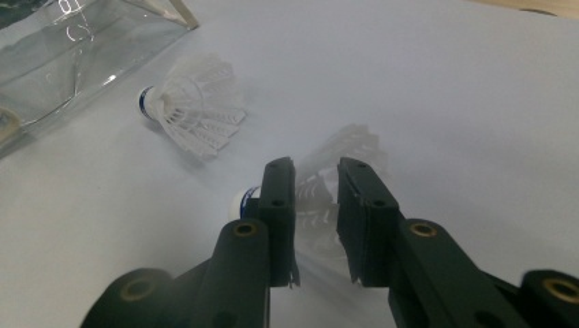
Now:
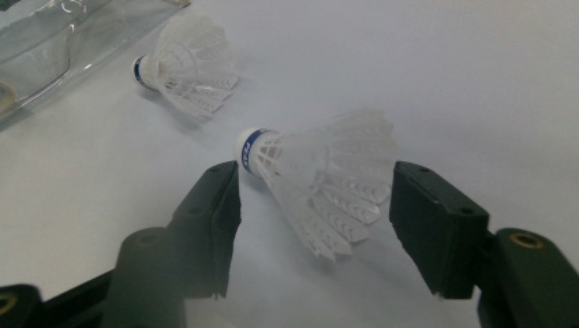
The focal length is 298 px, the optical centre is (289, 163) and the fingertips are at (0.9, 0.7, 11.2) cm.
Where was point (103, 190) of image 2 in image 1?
[104, 230]
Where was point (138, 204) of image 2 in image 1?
[140, 247]
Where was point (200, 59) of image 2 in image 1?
[206, 92]
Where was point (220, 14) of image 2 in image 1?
[228, 40]
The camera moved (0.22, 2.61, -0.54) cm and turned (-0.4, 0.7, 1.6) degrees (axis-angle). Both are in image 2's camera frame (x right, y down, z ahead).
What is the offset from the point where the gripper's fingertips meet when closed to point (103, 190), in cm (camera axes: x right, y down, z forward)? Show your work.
Match in image 1: (104, 230)
Lens distortion: small
Without the rotation = (104, 230) rotated by (0.4, -0.7, -1.6) degrees = (101, 234)
Disparity in y = 234 - 190 = 44 px
Pixels from centre = 234 - 163 = 71 px
Depth = (focal length * move down - pixels from centre * move ahead) / disparity = (298 * 2.61 - 71 * (-0.54)) / 44 = (777.78 - (-38.34)) / 44 = 816.12 / 44 = 18.5 cm
Right of the camera: about -11.7 cm
Down from the camera: about 1.7 cm
From the fingertips = (right, down, depth) - fingertips = (-11.7, 1.7, 18.5) - (0.9, 0.7, 11.2) = (-12.6, 1.0, 7.3) cm
Is that point where the fingertips would close? no
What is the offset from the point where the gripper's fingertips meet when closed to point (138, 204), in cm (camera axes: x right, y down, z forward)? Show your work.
Match in image 1: (140, 247)
Lens distortion: small
Without the rotation = (140, 247) rotated by (0.4, -0.7, -1.6) degrees = (138, 249)
Disparity in y = 249 - 204 = 45 px
Pixels from centre = 249 - 163 = 86 px
Depth = (focal length * move down - pixels from centre * move ahead) / disparity = (298 * 2.61 - 86 * (-0.54)) / 45 = (777.78 - (-46.44)) / 45 = 824.22 / 45 = 18.3 cm
Right of the camera = (x - centre x) * depth / focal length = (138 - 289) * 18.3 / 298 = -9.3 cm
Down from the camera = (y - centre y) * depth / focal length = (204 - 163) * 18.3 / 298 = 2.5 cm
From the fingertips = (right, down, depth) - fingertips = (-9.3, 2.5, 18.3) - (0.9, 0.7, 11.2) = (-10.2, 1.8, 7.1) cm
Is that point where the fingertips would close? no
